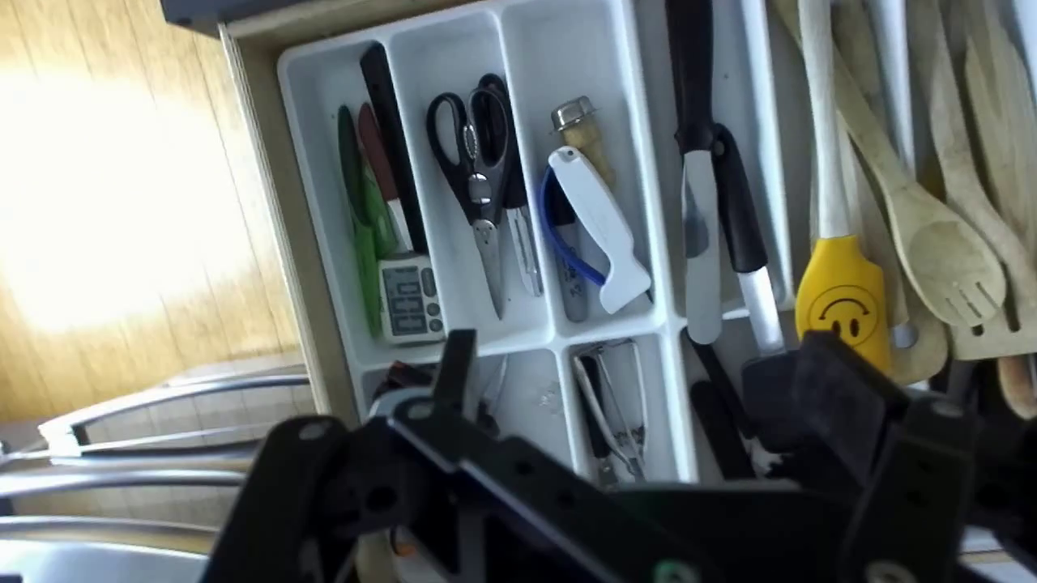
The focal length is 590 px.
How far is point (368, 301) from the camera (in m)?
0.55
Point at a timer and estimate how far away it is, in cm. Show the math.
Pixel: (410, 300)
Opposite edges: (404, 252), (414, 343)
Span in the image = sqrt((414 - 404)^2 + (343 - 252)^2) = 92 px
Physical span: about 8.4 cm
Distance = focal length * physical span / span in the image = 590 * 8.4 / 92 = 53.9 cm
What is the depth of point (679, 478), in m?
0.54
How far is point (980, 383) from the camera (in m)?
0.48
